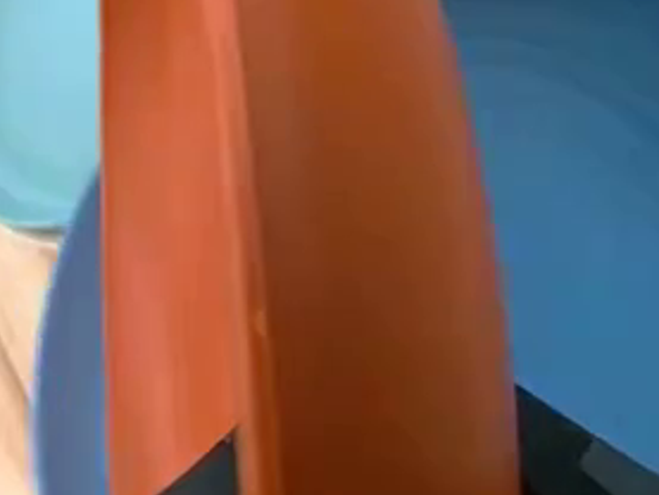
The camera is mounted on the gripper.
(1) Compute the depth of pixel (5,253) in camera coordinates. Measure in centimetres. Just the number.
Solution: 57.6
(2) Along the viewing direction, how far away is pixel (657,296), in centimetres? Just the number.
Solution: 17.2
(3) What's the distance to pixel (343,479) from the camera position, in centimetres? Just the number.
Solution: 5.2
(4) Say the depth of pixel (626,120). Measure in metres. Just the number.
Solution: 0.177
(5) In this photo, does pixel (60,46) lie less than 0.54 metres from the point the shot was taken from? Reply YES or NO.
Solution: YES
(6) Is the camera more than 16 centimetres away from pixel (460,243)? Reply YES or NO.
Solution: NO
